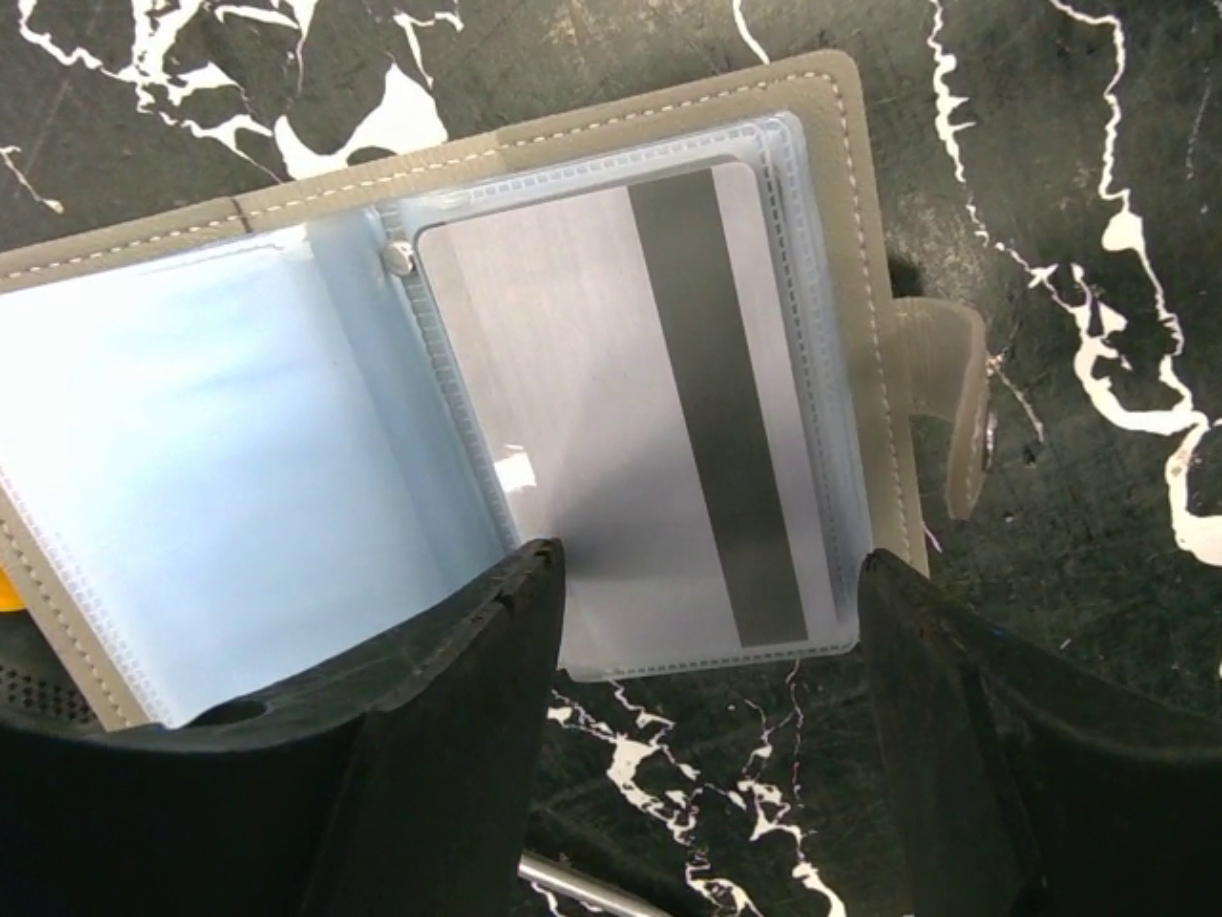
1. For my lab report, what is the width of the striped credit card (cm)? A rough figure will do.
Roughly 5 cm.
